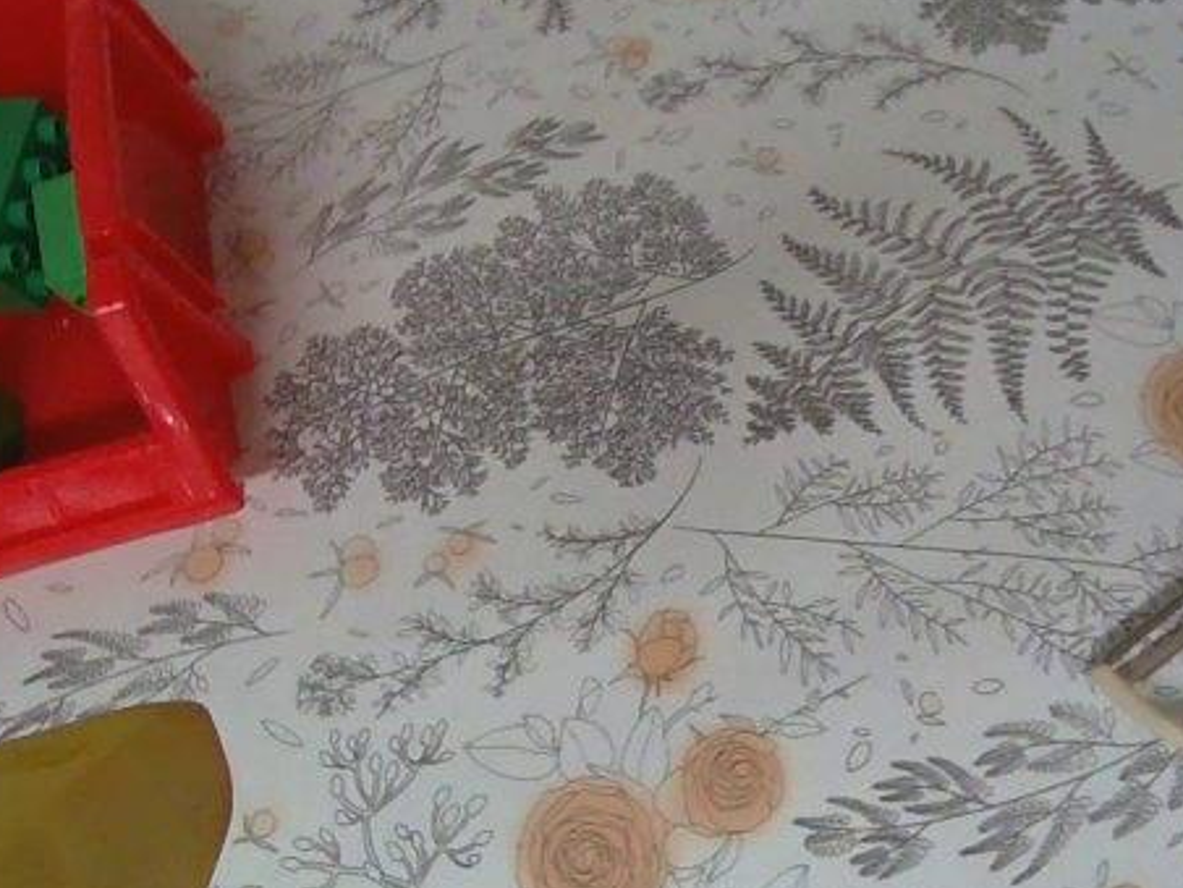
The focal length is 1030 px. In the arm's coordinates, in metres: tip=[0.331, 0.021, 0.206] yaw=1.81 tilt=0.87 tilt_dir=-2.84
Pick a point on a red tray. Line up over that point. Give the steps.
Red tray: at (14, 9)
Spot straight below the gripper: (783, 804)
Error right in the image: about -0.227 m
Error up in the image: about 0.225 m
Image right, in the arm's axes = (cos(yaw), sin(yaw)) = (cos(1.81), sin(1.81)) = (-0.237, 0.972)
Image up, in the arm's axes = (-sin(yaw), cos(yaw)) = (-0.972, -0.237)
Move = error right * image right + error up * image up = -0.227 * (-0.237, 0.972) + 0.225 * (-0.972, -0.237) = (-0.165, -0.274) m
New position = tip + move = (0.331, 0.021) + (-0.165, -0.274) = (0.166, -0.253) m
Distance to move = sqrt((-0.165)^2 + (-0.274)^2) = 0.320 m
Lined up before the move (within 0.02 m)? 0.320 >= 0.02, so no
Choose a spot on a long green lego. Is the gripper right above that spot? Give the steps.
Long green lego: at (53, 197)
Spot straight below the gripper: (783, 804)
Error right in the image: about -0.217 m
Error up in the image: about 0.172 m
Image right, in the arm's axes = (cos(yaw), sin(yaw)) = (cos(1.81), sin(1.81)) = (-0.237, 0.972)
Image up, in the arm's axes = (-sin(yaw), cos(yaw)) = (-0.972, -0.237)
Move = error right * image right + error up * image up = -0.217 * (-0.237, 0.972) + 0.172 * (-0.972, -0.237) = (-0.116, -0.252) m
New position = tip + move = (0.331, 0.021) + (-0.116, -0.252) = (0.215, -0.231) m
Distance to move = sqrt((-0.116)^2 + (-0.252)^2) = 0.277 m
Lined up (within 0.02 m)? 0.277 >= 0.02, so no
